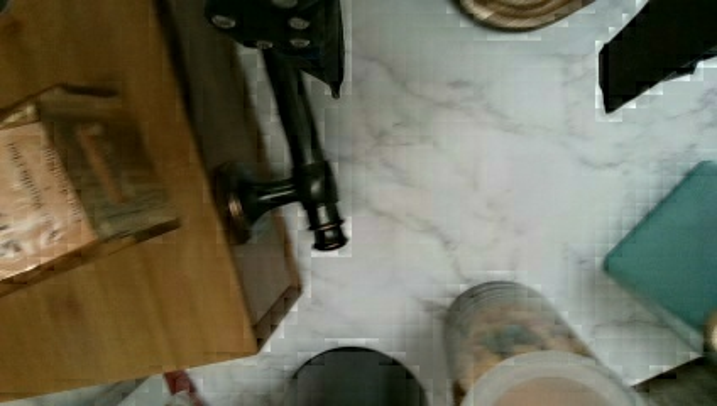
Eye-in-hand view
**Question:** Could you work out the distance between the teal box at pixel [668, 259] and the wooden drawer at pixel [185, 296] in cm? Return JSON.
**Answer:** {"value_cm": 30.7}

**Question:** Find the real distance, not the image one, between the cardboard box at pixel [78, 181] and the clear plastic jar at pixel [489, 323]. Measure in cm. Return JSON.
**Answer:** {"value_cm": 24.8}

